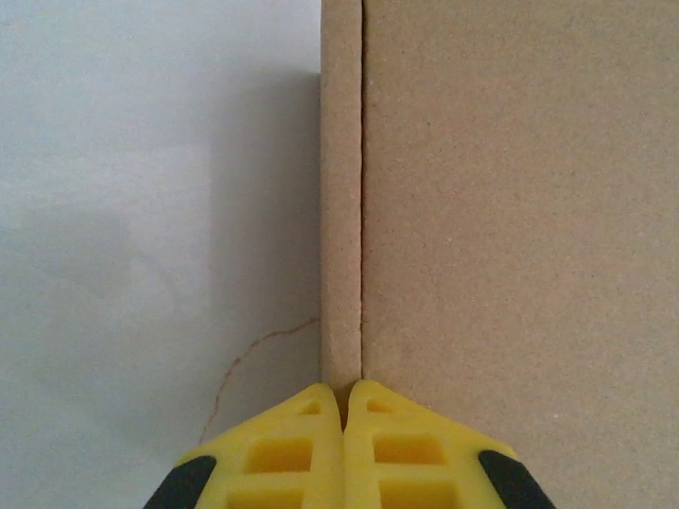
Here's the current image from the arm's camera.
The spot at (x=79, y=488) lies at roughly 10 centimeters from the camera.
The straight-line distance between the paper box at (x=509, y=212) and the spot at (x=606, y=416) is 6 centimeters.
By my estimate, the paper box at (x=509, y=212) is 10 centimeters from the camera.
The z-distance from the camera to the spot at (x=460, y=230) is 10 centimeters.
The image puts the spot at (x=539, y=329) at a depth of 10 centimeters.
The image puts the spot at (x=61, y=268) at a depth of 10 centimeters.
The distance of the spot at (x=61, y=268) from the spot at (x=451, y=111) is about 10 centimeters.
